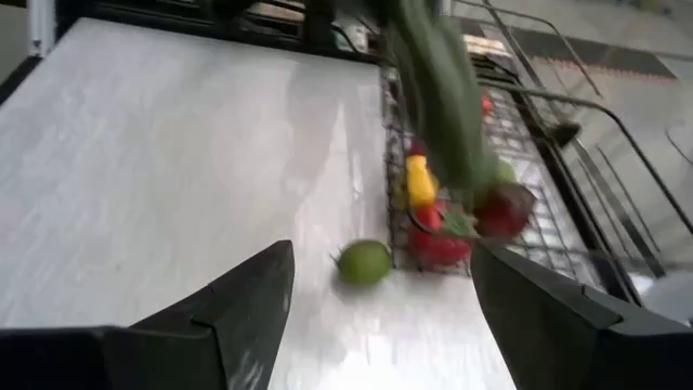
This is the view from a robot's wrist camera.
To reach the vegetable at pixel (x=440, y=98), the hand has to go right.
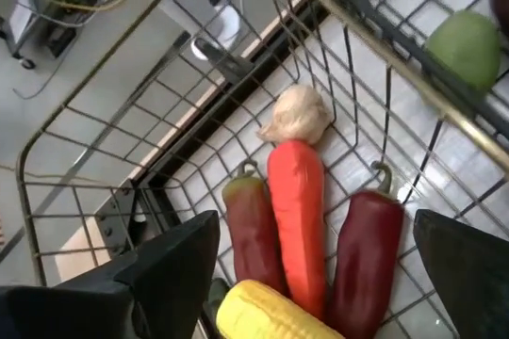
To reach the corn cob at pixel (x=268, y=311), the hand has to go left.
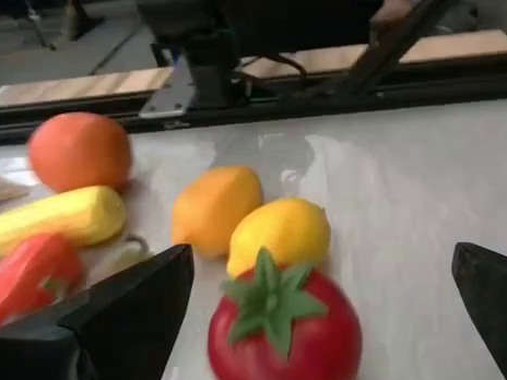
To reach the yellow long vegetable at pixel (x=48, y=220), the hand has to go left.
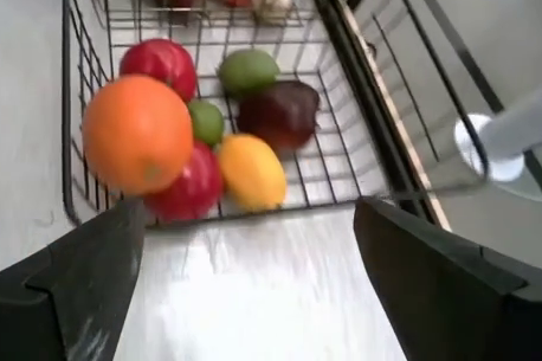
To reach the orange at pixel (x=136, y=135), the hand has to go left.
